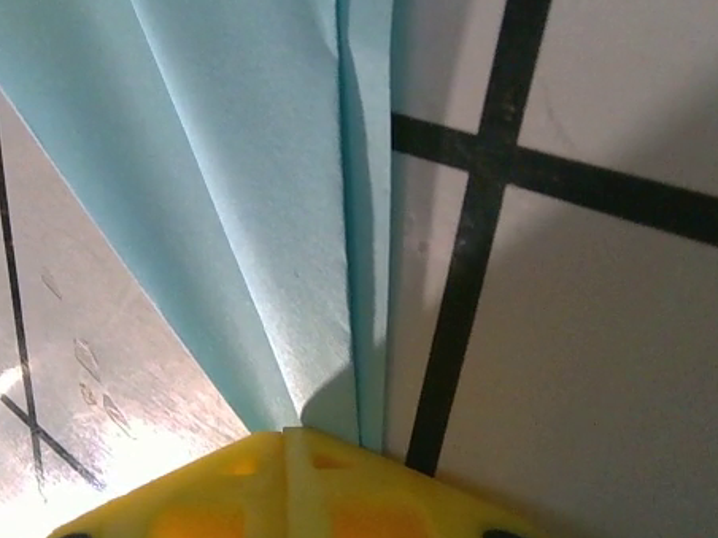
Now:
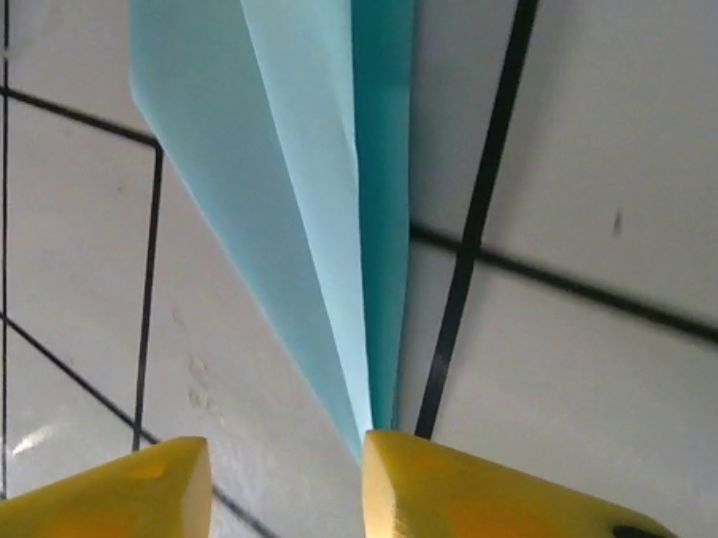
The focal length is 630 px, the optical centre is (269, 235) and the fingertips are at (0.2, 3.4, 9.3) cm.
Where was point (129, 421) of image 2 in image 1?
[22, 416]
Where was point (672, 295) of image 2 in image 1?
out of view
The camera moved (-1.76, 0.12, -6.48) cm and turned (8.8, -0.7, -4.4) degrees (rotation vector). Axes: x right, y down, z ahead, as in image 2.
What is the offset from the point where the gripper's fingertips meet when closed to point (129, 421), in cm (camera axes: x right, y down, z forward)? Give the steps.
Match in image 1: (22, 416)
Lens distortion: small
Corrected for the turn = (22, 416) rotated by (-8.8, 0.7, 4.4) degrees = (0, 504)
Shift in x = 0 − 129 = -129 px
Pixels from centre = 0 − 269 = -269 px
Depth = (focal length × move right − pixels from centre × move ahead) / shift = (630 × (-1.76) − (-269) × (-6.48)) / (-129) = (-1108.8 − 1743.12) / (-129) = -2851.92 / (-129) = 22.1 cm
Right of the camera = (x − centre x) × depth / focal length = (129 − 269) × 22.1 / 630 = -4.9 cm
Down from the camera = (y − centre y) × depth / focal length = (421 − 235) × 22.1 / 630 = 6.5 cm
From the fingertips = (right, down, depth) − fingertips = (-4.9, 6.5, 22.1) − (0.2, 3.4, 9.3) = (-5.1, 3.1, 12.8) cm
Between the fingers? no
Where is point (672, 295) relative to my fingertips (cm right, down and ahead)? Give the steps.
Match in image 1: out of view, so can't triangulate
Depth by eye ≈ 10.3 cm
Right of the camera = (x − centre x) × depth / focal length = (672 − 269) × 10.3 / 630 = 6.6 cm
Down from the camera = (y − centre y) × depth / focal length = (295 − 235) × 10.3 / 630 = 1.0 cm
From the fingertips = (right, down, depth) − fingertips = (6.6, 1.0, 10.3) − (0.2, 3.4, 9.3) = (6.4, -2.4, 1.0) cm
Between the fingers? no
